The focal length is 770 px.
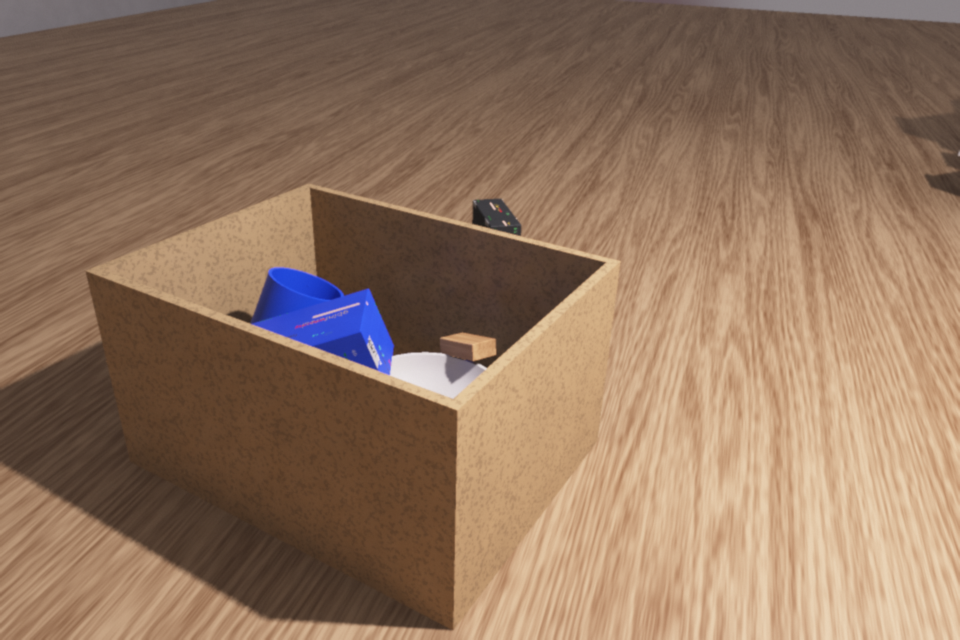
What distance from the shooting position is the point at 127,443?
0.797m

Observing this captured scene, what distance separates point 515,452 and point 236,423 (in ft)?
0.805

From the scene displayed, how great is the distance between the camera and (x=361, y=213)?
2.937 ft

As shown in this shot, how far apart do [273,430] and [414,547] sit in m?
0.155

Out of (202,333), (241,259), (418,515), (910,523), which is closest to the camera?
(418,515)

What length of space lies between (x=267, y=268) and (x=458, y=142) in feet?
3.572

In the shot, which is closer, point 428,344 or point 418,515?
point 418,515

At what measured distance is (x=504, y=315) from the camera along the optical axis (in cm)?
84.7

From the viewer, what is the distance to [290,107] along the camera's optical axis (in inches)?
84.89

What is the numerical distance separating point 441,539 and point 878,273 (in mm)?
1009

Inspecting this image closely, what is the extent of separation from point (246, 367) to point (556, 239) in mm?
828

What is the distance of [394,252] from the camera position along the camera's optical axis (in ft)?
2.930

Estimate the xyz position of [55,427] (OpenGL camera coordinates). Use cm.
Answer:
(-47.0, -11.9, -85.7)

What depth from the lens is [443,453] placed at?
55.5 centimetres

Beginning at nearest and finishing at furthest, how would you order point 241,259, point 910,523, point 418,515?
1. point 418,515
2. point 910,523
3. point 241,259

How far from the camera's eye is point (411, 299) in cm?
90.9

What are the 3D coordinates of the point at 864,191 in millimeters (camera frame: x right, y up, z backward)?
(825, 276, -1661)

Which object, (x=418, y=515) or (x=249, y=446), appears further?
(x=249, y=446)

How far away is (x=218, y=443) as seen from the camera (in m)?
0.706

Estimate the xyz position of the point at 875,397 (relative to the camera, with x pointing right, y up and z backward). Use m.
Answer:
(0.490, -0.096, -0.959)

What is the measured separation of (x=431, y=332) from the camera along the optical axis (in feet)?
2.998

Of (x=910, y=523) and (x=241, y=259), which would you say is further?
(x=241, y=259)

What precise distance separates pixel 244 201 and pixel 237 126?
1.848 feet
